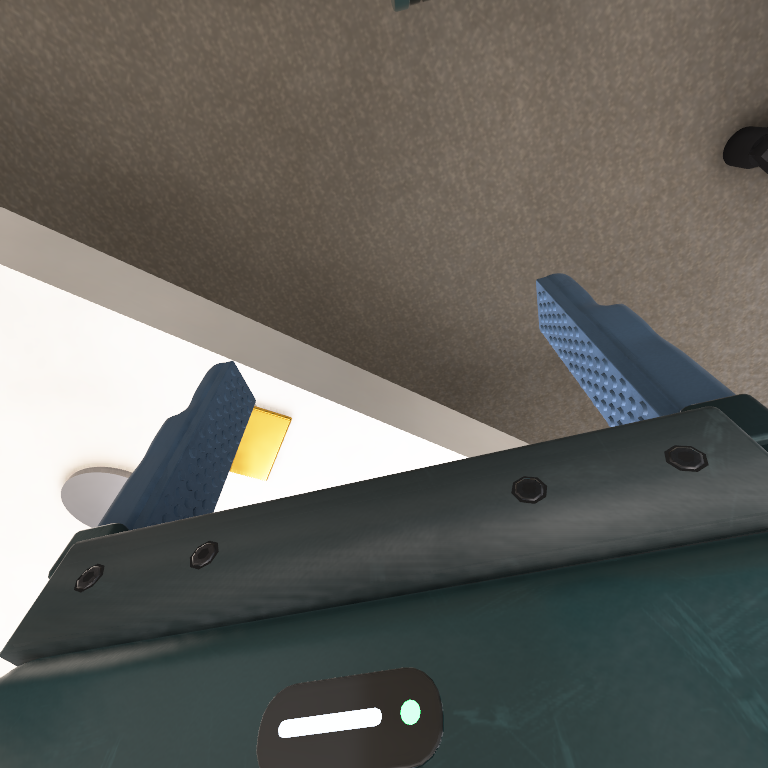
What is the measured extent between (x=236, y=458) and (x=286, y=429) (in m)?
0.043

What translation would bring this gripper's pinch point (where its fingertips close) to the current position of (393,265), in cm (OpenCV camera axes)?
(2.2, -25.9, 80.1)

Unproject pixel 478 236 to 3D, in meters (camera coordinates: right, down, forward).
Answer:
(0.210, -0.328, 0.921)

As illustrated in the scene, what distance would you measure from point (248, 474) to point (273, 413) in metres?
0.057

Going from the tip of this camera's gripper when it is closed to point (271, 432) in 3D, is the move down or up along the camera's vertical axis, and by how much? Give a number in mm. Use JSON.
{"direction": "down", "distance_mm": 45}

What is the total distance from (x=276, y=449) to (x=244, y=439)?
0.021m

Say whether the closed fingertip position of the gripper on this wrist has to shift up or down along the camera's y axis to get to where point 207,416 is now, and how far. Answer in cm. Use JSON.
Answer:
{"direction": "down", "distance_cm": 2.5}

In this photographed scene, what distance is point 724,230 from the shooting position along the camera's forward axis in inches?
36.48

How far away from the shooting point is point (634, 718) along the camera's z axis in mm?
36

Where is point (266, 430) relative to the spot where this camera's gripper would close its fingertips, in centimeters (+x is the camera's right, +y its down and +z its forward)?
(-7.3, 4.3, 10.3)

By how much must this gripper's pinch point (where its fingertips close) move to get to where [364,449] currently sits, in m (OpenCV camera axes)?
(-0.013, 0.057, 0.118)

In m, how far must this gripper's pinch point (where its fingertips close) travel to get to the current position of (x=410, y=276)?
0.853

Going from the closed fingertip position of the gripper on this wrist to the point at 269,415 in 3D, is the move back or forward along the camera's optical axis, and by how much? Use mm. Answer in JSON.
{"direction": "forward", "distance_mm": 97}

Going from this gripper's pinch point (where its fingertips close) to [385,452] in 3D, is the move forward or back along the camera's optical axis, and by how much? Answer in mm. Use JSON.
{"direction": "forward", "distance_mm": 120}

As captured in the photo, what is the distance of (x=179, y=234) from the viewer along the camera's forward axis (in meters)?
0.902

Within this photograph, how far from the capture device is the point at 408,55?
2.419 feet

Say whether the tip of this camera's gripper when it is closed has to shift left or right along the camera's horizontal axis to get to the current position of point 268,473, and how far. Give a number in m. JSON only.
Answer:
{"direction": "left", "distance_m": 0.077}

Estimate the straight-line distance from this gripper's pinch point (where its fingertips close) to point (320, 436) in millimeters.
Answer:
128

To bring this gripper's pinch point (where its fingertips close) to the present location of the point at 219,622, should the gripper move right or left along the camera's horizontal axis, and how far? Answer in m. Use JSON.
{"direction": "left", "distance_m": 0.022}

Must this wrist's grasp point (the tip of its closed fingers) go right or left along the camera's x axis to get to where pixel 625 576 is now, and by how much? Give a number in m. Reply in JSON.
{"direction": "right", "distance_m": 0.026}
